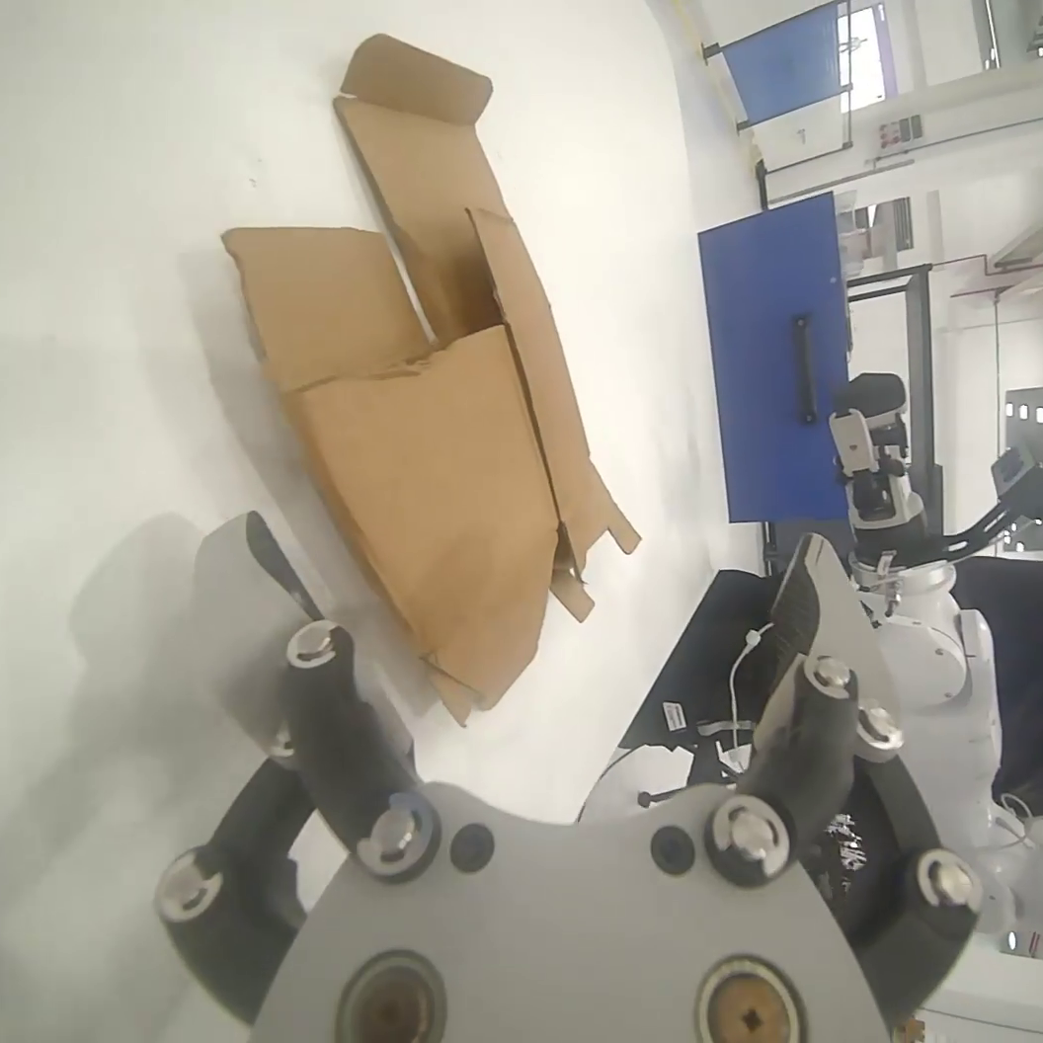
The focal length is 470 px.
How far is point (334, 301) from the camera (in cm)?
13.1
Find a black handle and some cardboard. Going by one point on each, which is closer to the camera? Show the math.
Black handle: at (806, 392), depth ≈ 58.4 cm
Cardboard: at (446, 446), depth ≈ 14.5 cm
Depths: 14.5 < 58.4
Answer: cardboard
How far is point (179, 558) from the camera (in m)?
0.104
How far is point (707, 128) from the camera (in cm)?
349.2
